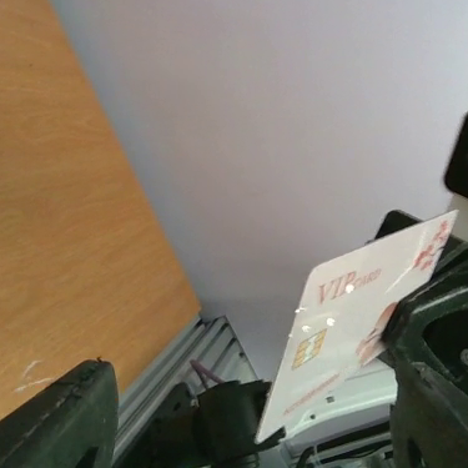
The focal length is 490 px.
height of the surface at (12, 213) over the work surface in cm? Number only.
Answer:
0.0
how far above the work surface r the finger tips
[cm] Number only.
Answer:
33.2
